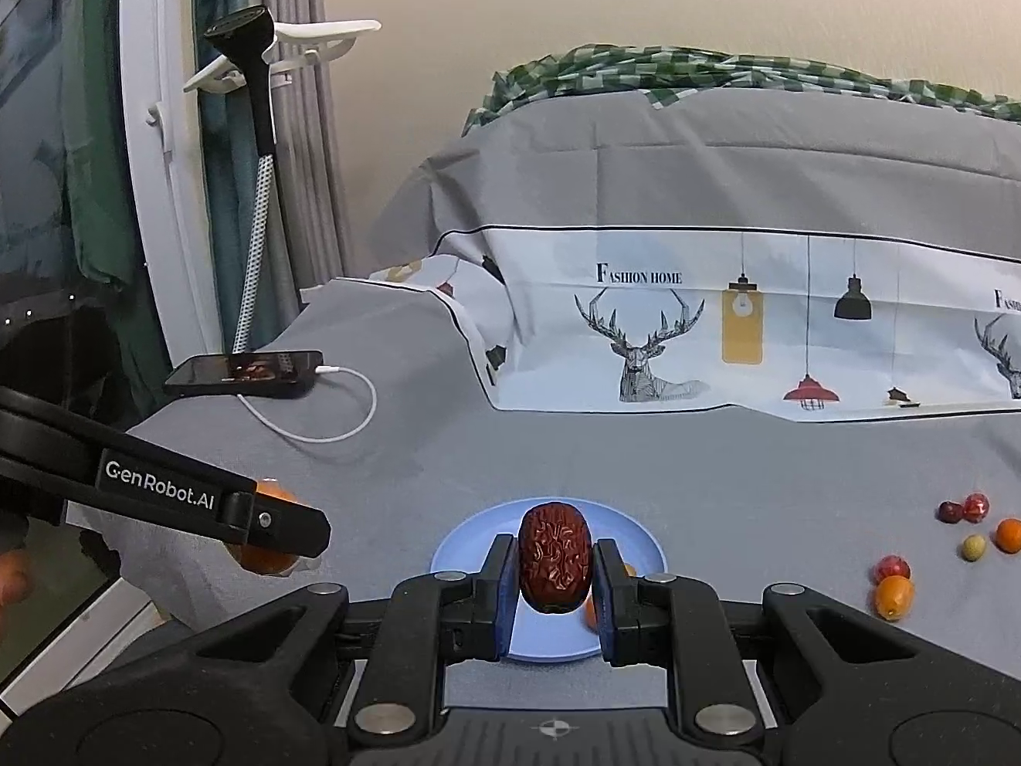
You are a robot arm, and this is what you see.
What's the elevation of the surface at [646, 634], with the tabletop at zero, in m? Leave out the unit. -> 0.287
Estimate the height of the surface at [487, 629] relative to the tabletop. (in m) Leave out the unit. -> 0.288
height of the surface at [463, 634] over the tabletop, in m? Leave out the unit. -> 0.288
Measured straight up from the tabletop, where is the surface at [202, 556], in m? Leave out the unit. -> 0.128
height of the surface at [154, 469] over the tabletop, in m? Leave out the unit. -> 0.303
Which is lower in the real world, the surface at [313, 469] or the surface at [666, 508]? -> surface at [666, 508]
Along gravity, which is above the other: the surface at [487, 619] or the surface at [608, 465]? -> surface at [487, 619]
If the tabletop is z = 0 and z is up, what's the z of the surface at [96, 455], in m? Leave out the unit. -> 0.313
